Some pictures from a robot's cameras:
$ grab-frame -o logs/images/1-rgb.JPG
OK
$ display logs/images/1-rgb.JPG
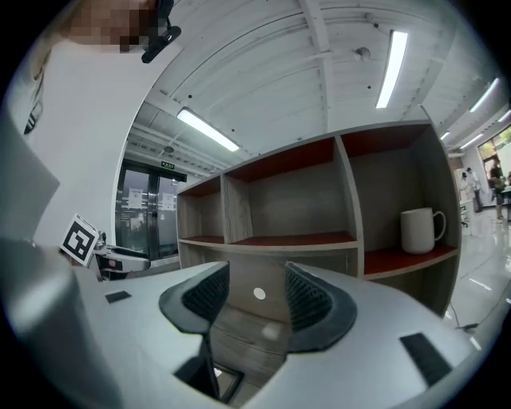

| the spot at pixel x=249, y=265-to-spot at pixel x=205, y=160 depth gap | 248.9cm |
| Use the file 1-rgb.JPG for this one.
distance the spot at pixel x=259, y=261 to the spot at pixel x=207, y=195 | 39.1cm |
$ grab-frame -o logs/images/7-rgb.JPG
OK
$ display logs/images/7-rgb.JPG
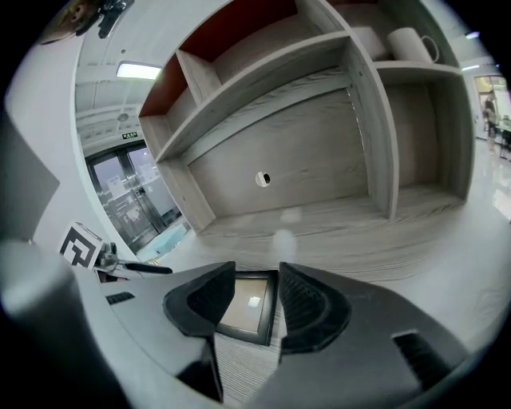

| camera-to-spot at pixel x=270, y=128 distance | 29.7cm |
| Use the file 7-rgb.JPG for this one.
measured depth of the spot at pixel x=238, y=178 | 41.8cm |
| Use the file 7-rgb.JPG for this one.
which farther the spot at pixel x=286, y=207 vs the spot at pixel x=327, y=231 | The spot at pixel x=286, y=207 |
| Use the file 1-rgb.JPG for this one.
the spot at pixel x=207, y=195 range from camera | 57.3cm |
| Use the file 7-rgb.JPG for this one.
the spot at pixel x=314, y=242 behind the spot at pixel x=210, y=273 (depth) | 14.3cm |
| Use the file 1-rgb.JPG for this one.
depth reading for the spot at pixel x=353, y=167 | 28.1cm |
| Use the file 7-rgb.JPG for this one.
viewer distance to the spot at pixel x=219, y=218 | 54.6cm |
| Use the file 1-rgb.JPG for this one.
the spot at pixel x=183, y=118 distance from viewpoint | 121.0cm |
